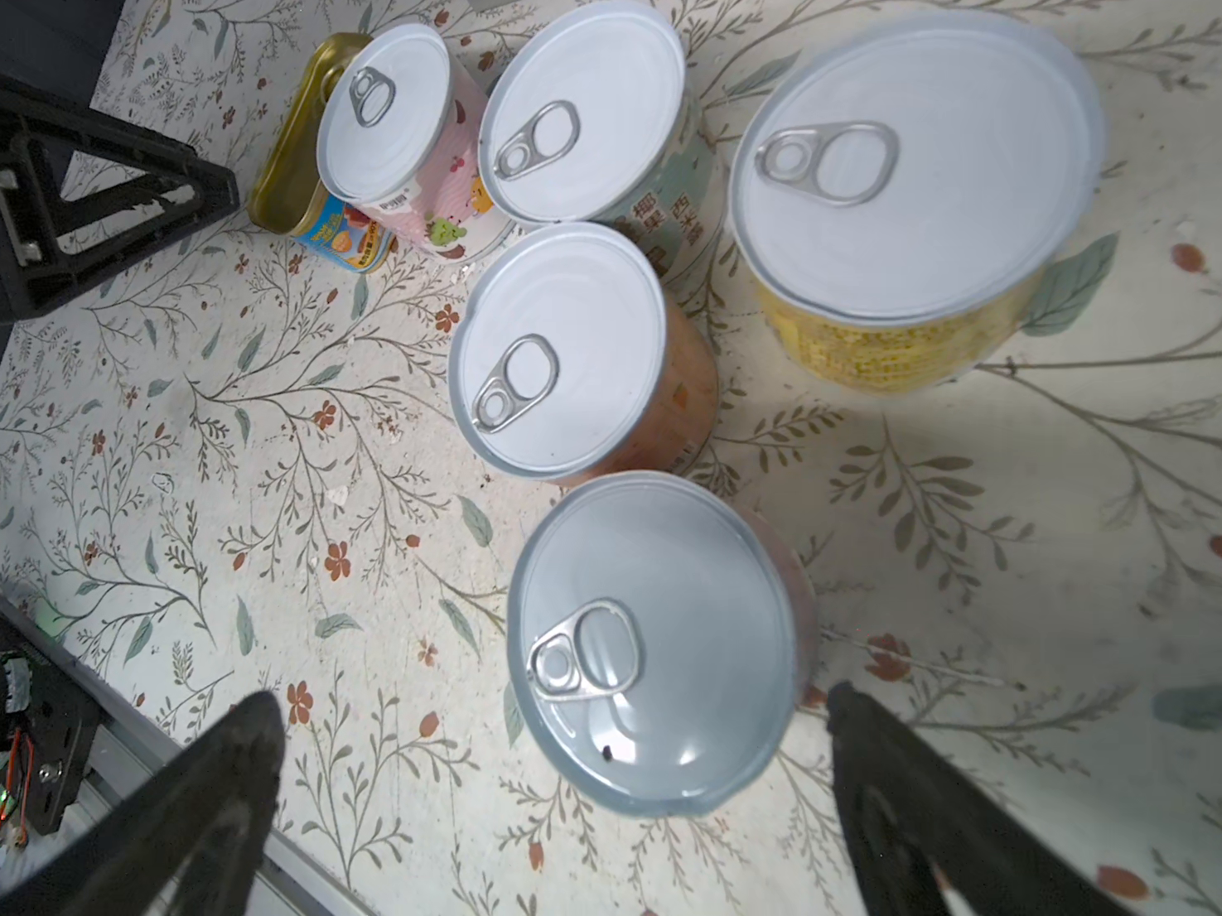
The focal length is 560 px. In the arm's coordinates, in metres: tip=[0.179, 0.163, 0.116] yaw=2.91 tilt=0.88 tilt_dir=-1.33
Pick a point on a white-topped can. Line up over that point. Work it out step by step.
White-topped can: pixel (581, 368)
Spot straight below the gripper: (648, 682)
Offset right in the image ≈ -0.016 m
Offset up in the image ≈ 0.077 m
Image right, in the arm's axes = (cos(yaw), sin(yaw)) = (cos(2.91), sin(2.91)) = (-0.973, 0.230)
Image up, in the arm's axes = (-sin(yaw), cos(yaw)) = (-0.230, -0.973)
Move = offset right × image right + offset up × image up = -0.016 × (-0.973, 0.230) + 0.077 × (-0.230, -0.973) = (-0.002, -0.079) m
New position = tip + move = (0.179, 0.163) + (-0.002, -0.079) = (0.177, 0.084) m
Distance to move = √((-0.002)² + (-0.079)²) = 0.079 m
Lined up before moving (within 0.02 m)? 0.079 ≥ 0.02, so no
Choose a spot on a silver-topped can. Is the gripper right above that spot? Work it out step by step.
Silver-topped can: pixel (664, 600)
Spot straight below the gripper: (648, 682)
Offset right in the image ≈ 0.005 m
Offset up in the image ≈ 0.018 m
Image right, in the arm's axes = (cos(yaw), sin(yaw)) = (cos(2.91), sin(2.91)) = (-0.973, 0.230)
Image up, in the arm's axes = (-sin(yaw), cos(yaw)) = (-0.230, -0.973)
Move = offset right × image right + offset up × image up = 0.005 × (-0.973, 0.230) + 0.018 × (-0.230, -0.973) = (-0.009, -0.016) m
New position = tip + move = (0.179, 0.163) + (-0.009, -0.016) = (0.170, 0.147) m
Distance to move = √((-0.009)² + (-0.016)²) = 0.018 m
Lined up (within 0.02 m)? 0.018 < 0.02, so yes
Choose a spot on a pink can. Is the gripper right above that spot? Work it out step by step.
Pink can: pixel (403, 113)
Spot straight below the gripper: (648, 682)
Offset right in the image ≈ -0.093 m
Offset up in the image ≈ 0.193 m
Image right, in the arm's axes = (cos(yaw), sin(yaw)) = (cos(2.91), sin(2.91)) = (-0.973, 0.230)
Image up, in the arm's axes = (-sin(yaw), cos(yaw)) = (-0.230, -0.973)
Move = offset right × image right + offset up × image up = -0.093 × (-0.973, 0.230) + 0.193 × (-0.230, -0.973) = (0.046, -0.209) m
New position = tip + move = (0.179, 0.163) + (0.046, -0.209) = (0.225, -0.046) m
Distance to move = √(0.046² + (-0.209)²) = 0.214 m
Lined up (within 0.02 m)? 0.214 ≥ 0.02, so no
